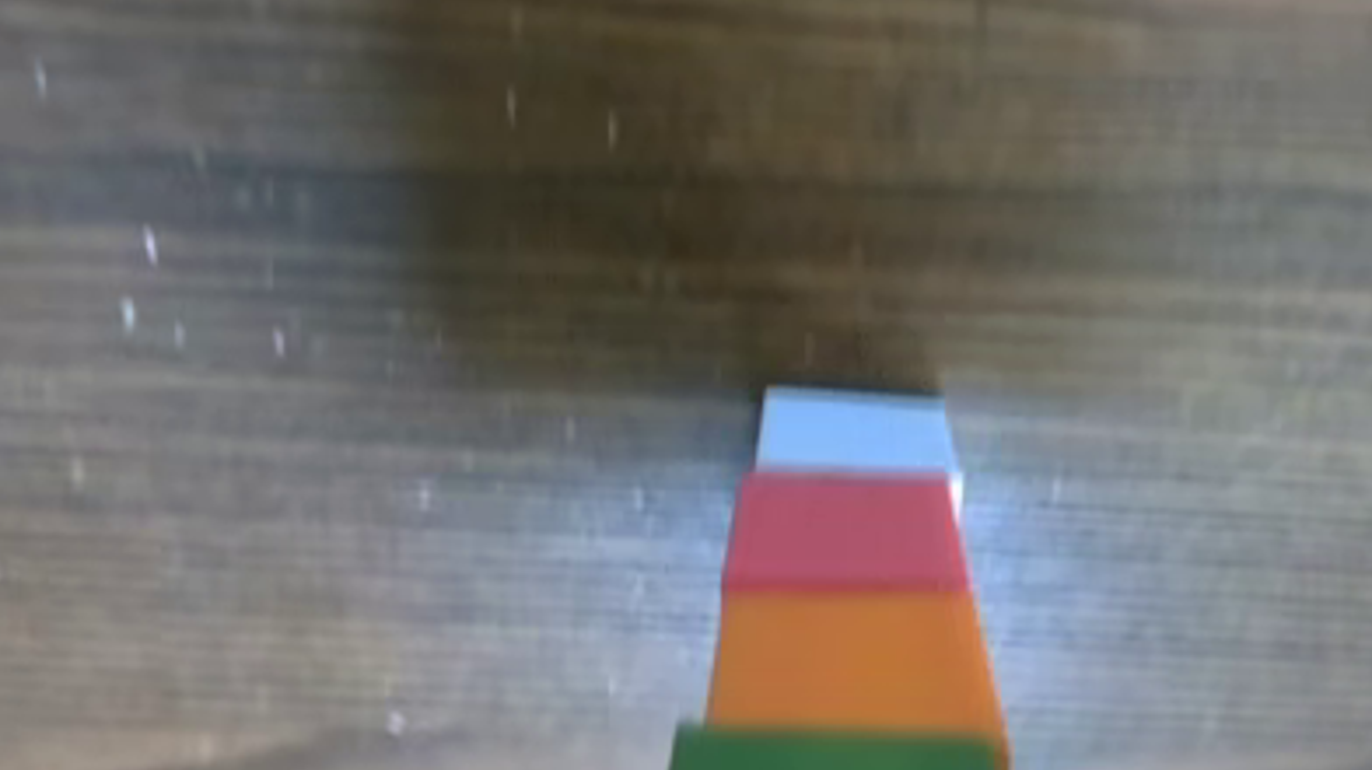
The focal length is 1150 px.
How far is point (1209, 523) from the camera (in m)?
0.173
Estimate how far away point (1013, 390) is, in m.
0.164
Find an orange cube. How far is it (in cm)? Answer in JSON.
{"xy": [838, 659], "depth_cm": 10.4}
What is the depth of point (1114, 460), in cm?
16.9
